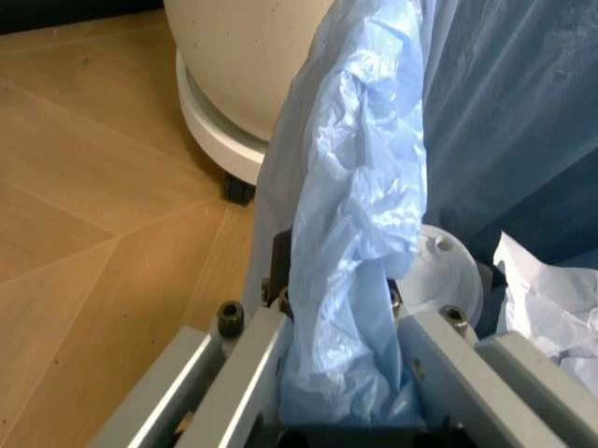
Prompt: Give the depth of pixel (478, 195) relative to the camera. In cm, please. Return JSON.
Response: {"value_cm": 21}

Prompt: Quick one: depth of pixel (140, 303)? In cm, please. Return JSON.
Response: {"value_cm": 45}

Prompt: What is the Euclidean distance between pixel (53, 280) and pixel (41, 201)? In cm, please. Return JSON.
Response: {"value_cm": 12}

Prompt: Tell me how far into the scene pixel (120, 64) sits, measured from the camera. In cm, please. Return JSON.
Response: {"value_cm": 65}

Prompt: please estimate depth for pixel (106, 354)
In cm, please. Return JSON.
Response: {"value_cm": 42}

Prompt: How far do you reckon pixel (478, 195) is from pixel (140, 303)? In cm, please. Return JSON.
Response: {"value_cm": 45}

